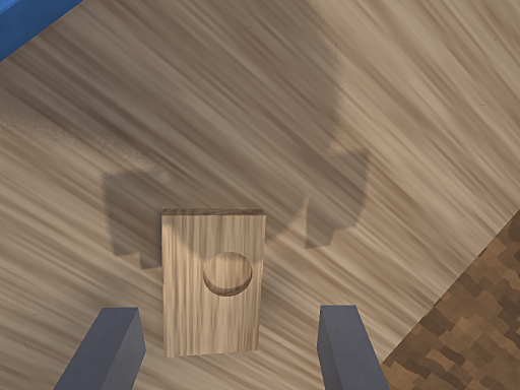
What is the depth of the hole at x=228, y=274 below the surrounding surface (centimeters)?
Approx. 0.5 centimeters.
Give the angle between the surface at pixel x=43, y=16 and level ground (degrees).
Approx. 90°.
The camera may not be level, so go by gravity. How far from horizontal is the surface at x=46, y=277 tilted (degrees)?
Approx. 0°.
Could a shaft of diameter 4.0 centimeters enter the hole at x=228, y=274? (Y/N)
N.
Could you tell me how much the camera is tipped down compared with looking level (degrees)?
Approx. 73°.
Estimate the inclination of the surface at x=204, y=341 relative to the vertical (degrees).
Approx. 90°.
